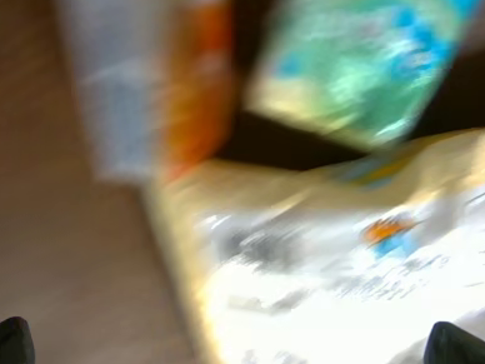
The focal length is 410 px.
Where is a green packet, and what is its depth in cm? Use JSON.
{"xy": [371, 24], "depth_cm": 12.1}
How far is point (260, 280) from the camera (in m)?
0.148
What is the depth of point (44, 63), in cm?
16.5
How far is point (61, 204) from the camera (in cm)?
19.5
